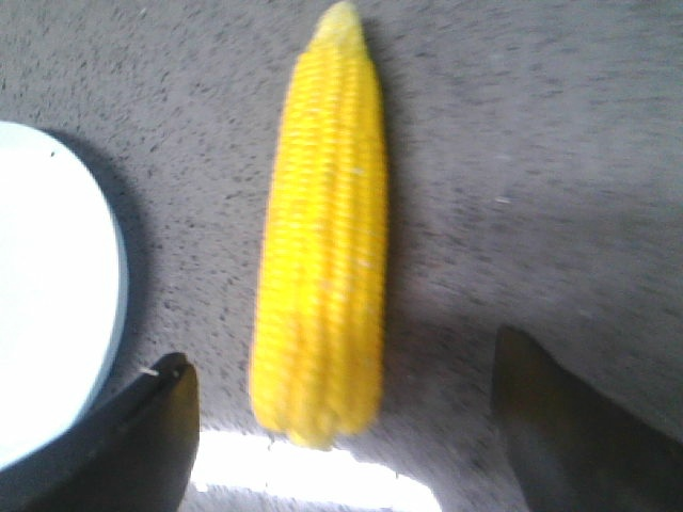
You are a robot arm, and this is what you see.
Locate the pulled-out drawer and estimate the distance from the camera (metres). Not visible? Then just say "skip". skip
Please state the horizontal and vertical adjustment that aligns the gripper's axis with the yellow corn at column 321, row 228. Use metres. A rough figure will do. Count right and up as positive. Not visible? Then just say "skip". [-0.01, 0.01]
